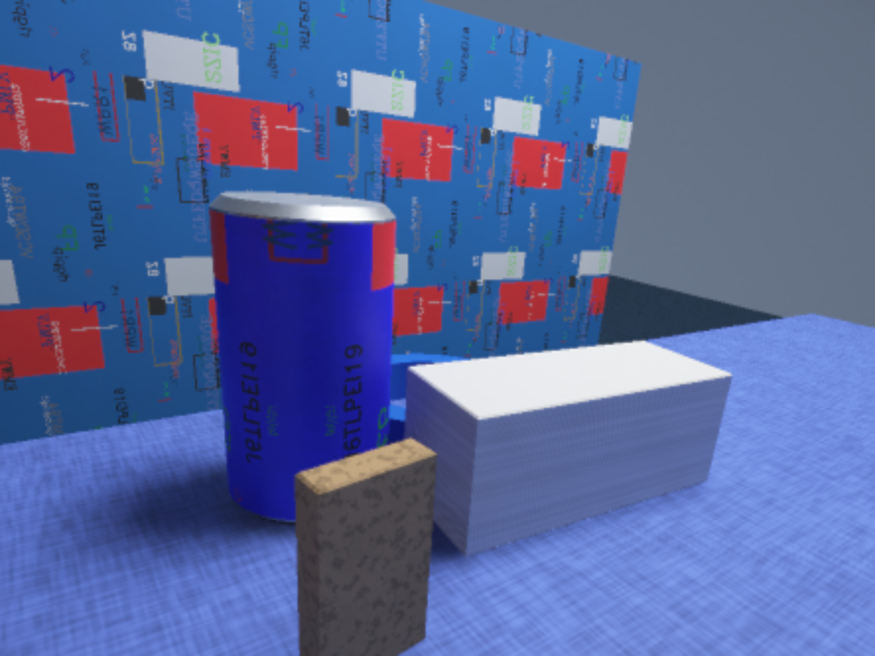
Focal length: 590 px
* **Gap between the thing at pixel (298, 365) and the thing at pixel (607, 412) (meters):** 0.007 meters
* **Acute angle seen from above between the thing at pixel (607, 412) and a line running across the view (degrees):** 28°
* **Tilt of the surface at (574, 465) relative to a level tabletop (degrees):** 90°
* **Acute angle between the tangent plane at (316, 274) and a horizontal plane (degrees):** 90°
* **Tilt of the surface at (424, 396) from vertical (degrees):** 0°
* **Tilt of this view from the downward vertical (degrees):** 75°
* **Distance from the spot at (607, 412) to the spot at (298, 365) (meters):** 0.120 meters
